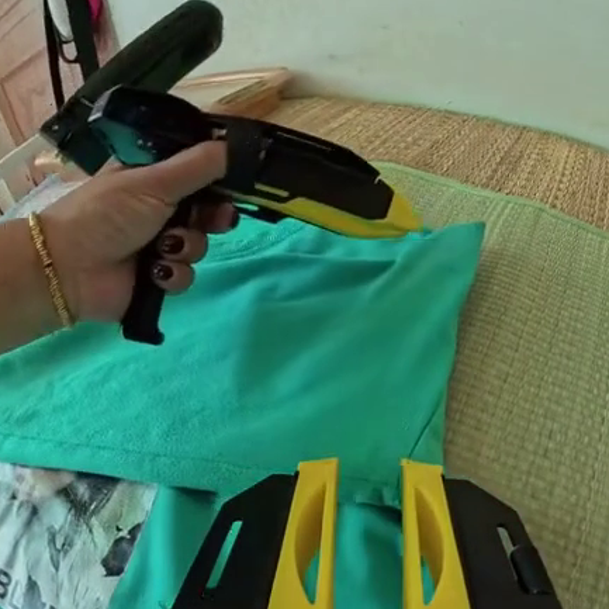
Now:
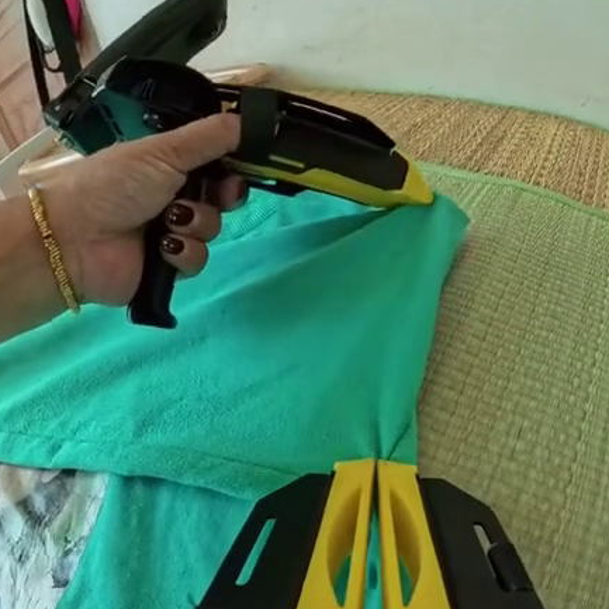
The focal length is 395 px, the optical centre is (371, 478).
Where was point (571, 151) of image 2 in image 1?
[583, 173]
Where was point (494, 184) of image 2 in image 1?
[515, 204]
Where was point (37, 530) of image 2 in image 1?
[82, 518]
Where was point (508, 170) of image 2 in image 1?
[527, 191]
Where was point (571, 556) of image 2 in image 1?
[596, 540]
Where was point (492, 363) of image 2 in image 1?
[524, 372]
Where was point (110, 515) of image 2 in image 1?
[166, 504]
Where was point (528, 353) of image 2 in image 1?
[554, 364]
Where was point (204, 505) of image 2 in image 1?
hidden
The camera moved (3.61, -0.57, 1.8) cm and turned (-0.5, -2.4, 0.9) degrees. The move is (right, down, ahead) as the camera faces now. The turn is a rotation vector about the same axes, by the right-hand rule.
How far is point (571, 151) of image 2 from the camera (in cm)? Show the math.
Same point in image 1: (583, 173)
Lens distortion: too large to triangulate
Depth by eye ~ 30.6 cm
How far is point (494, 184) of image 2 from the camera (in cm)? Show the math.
Same point in image 1: (515, 204)
Lens distortion: too large to triangulate
Depth by eye ~ 27.6 cm
